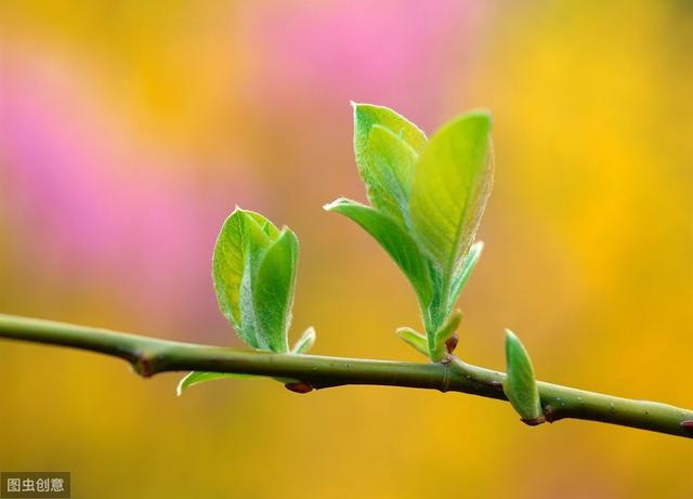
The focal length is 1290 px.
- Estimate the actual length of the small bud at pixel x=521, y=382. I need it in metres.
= 0.011
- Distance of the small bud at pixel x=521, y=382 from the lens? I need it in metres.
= 0.141
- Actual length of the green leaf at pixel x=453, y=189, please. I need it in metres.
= 0.019
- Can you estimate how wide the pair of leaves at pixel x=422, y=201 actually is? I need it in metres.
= 0.019
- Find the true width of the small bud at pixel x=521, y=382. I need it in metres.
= 0.004
